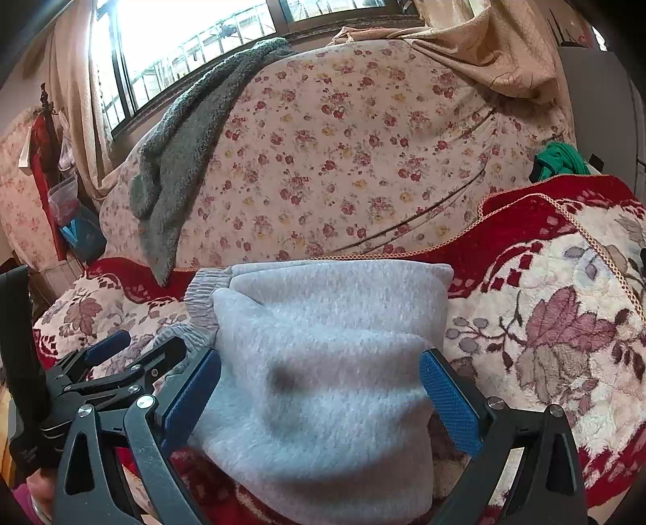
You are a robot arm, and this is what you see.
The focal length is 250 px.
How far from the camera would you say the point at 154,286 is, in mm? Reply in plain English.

Looks like 633 mm.

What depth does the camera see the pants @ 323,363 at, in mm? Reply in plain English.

About 151 mm from the camera.

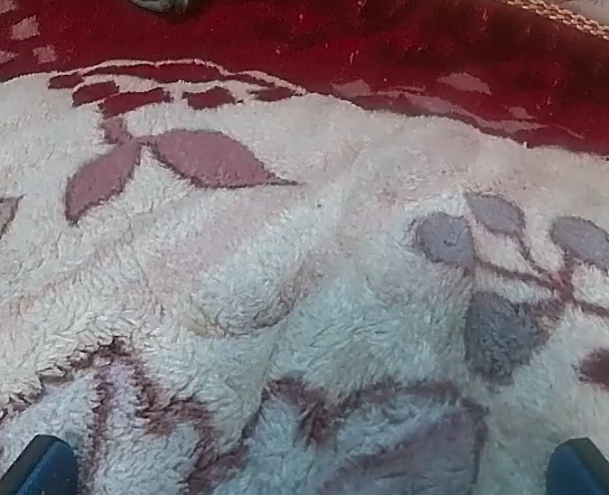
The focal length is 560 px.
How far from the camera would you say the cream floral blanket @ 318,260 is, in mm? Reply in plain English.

Looks like 146 mm.

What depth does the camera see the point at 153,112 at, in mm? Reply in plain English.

About 218 mm from the camera.

